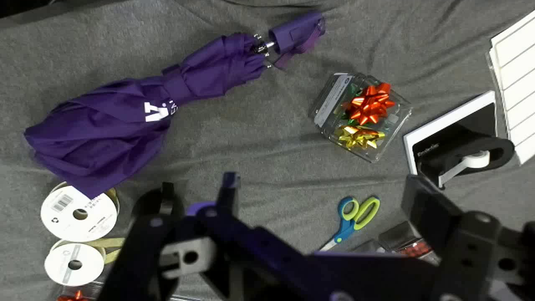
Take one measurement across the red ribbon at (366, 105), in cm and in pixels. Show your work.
Physical size ≈ 5.4 cm
Endpoints: (349, 110), (390, 100)
Size in the image = √((390 - 349)² + (110 - 100)²) = 42 px
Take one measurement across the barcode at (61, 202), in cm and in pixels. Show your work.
Physical size ≈ 3.0 cm
Endpoints: (54, 210), (68, 196)
Size in the image = √((68 - 54)² + (210 - 196)²) = 20 px
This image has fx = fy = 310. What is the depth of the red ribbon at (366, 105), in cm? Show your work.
Depth = focal length · physical size / size in the image = 310 · 5.4 / 42 = 39.9 cm
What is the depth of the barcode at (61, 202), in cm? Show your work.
Depth = focal length · physical size / size in the image = 310 · 3.0 / 20 = 46.5 cm
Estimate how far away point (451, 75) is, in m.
0.563
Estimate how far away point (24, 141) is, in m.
0.417
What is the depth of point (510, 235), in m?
0.113
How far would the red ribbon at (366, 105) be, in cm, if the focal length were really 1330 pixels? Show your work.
Depth = focal length · physical size / size in the image = 1330 · 5.4 / 42 = 171.0 cm
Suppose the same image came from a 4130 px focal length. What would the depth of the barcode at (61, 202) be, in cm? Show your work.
Depth = focal length · physical size / size in the image = 4130 · 3.0 / 20 = 619.5 cm
